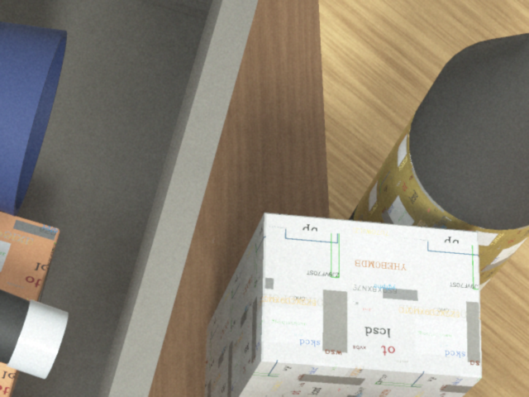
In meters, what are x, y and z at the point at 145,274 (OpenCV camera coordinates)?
(-0.045, 0.029, 0.684)

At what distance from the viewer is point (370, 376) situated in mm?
761

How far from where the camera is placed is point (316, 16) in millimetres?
993

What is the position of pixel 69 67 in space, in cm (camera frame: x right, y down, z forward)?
(-10.2, -6.9, 95.1)

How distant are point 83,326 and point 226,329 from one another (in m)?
0.09

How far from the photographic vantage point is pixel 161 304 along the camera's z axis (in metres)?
0.68

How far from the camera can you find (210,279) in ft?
3.03

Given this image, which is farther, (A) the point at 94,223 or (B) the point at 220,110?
(A) the point at 94,223

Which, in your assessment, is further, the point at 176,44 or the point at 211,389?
the point at 176,44

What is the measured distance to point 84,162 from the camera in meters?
0.93

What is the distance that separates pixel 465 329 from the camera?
76.5 cm

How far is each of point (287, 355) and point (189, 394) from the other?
16.3 cm

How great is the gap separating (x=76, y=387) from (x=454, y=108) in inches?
9.85

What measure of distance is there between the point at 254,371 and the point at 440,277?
8.9cm

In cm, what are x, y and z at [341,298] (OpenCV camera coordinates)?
(3.2, 4.2, 76.0)

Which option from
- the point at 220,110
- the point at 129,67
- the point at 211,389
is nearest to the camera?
the point at 220,110

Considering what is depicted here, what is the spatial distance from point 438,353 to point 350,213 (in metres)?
0.20

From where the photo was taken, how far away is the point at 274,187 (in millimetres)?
950

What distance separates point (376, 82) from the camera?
985mm

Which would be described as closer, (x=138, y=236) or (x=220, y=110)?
(x=220, y=110)

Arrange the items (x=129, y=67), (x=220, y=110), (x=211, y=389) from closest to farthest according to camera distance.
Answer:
(x=220, y=110), (x=211, y=389), (x=129, y=67)

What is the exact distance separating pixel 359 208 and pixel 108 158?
0.14 m

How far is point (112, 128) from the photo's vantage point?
0.94 metres
